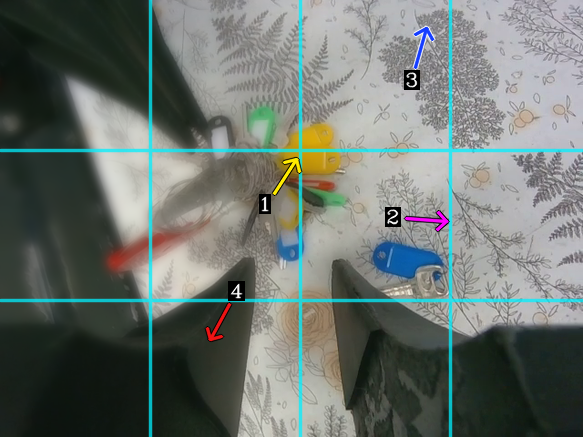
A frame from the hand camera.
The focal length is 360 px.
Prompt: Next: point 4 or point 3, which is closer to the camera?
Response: Point 4 is nearer.

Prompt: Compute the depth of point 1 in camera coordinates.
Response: Approximately 0.274 m.

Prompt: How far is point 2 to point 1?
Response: Looks like 0.119 m.

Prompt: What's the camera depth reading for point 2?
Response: It's 0.254 m away.

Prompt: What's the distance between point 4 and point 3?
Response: Best guess: 0.317 m.

